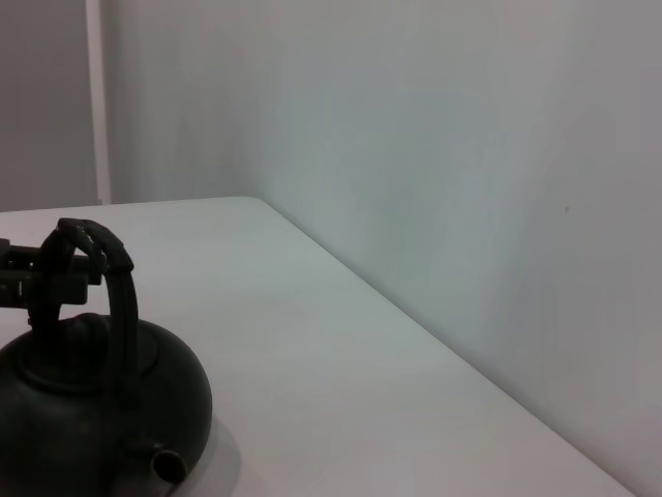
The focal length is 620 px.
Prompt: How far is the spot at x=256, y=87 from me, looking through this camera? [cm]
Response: 77.9 cm

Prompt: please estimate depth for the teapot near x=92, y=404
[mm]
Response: 308 mm

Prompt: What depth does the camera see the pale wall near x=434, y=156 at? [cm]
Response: 51.4 cm

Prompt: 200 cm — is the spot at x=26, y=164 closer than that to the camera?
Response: yes

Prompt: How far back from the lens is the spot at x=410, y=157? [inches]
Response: 21.4 in

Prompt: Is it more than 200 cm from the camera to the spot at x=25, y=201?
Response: no

